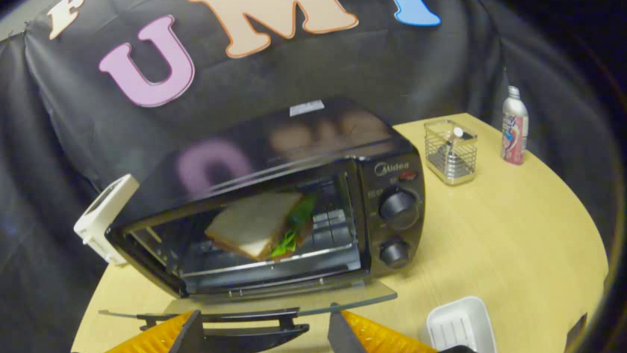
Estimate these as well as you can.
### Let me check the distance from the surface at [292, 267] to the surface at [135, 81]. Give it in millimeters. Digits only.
739

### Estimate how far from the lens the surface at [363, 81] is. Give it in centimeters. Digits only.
62.7

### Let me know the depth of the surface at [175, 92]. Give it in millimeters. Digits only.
594

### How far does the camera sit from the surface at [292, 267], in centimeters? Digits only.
29.2

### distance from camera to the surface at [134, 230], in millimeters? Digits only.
207

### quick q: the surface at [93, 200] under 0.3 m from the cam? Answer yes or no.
No

